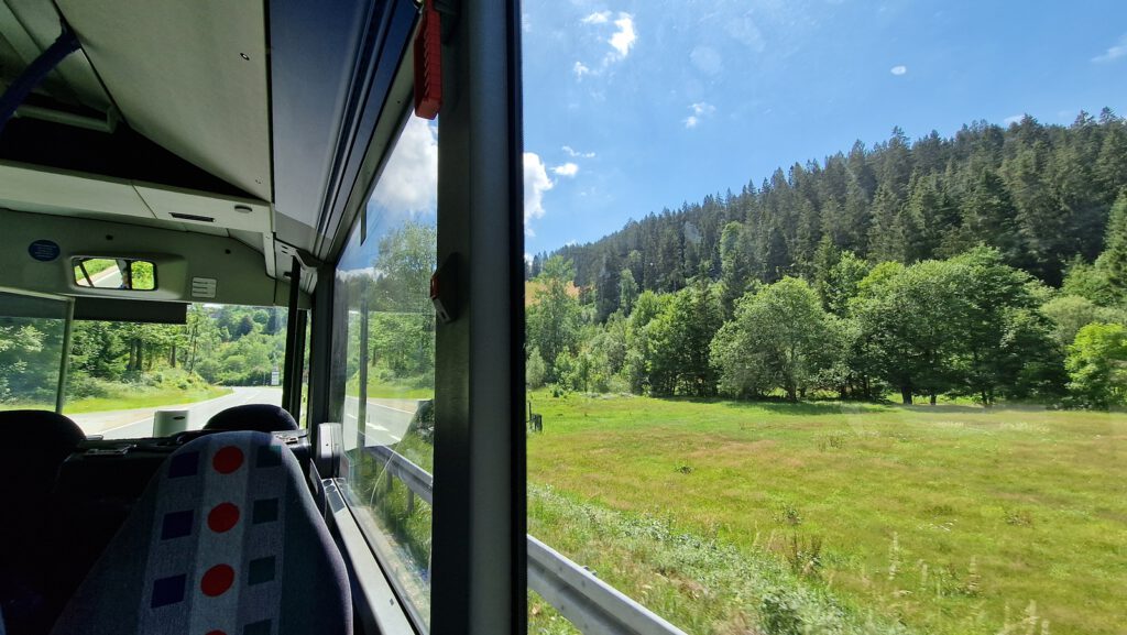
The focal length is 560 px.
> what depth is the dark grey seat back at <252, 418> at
2.648 meters
